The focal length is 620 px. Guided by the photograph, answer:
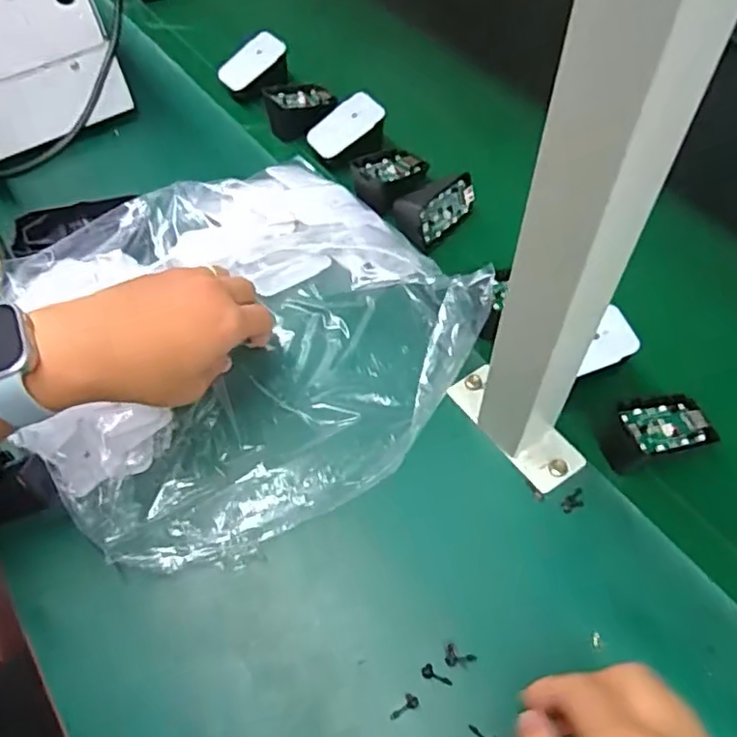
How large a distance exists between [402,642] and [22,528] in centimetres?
25.4

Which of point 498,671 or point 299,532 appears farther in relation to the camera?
point 299,532

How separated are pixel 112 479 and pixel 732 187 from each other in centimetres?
69.9

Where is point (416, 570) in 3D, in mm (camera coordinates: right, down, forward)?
(29, 123, 368)

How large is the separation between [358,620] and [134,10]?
0.807 m

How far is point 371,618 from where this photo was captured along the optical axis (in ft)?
1.164

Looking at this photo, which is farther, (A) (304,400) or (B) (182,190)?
(B) (182,190)

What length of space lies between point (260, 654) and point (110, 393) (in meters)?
0.172

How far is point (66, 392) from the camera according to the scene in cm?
33.4

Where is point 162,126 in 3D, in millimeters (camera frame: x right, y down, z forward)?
(-210, -243, 648)

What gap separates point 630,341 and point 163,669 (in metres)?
0.360

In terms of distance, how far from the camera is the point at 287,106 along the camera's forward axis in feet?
2.014

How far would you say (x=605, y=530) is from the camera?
385mm

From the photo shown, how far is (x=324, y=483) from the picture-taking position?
0.404 meters

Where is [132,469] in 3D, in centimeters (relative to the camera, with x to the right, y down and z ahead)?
(-15.7, 6.9, 40.7)

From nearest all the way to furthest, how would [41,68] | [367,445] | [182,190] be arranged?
[367,445] < [182,190] < [41,68]

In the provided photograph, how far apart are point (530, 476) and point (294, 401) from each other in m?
0.169

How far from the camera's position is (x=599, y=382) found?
0.448 metres

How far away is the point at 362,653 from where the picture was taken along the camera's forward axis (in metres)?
0.345

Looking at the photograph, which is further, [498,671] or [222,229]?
[222,229]

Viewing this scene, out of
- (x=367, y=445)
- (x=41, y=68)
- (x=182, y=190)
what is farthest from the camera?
(x=41, y=68)

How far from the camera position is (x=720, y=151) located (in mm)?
701

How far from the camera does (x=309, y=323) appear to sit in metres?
0.487
